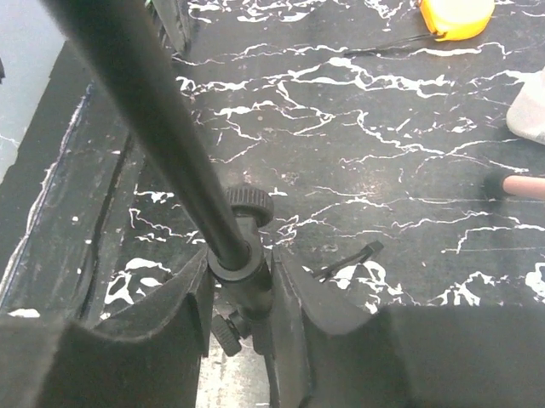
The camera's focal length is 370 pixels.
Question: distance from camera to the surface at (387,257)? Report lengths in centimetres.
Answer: 28.0

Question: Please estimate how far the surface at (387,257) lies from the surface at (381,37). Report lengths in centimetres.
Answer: 23.7

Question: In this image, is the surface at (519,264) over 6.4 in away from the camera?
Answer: Yes

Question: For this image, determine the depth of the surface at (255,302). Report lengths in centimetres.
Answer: 14.4

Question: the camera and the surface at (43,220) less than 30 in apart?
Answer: Yes

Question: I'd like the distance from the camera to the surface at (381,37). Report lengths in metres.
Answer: 0.386

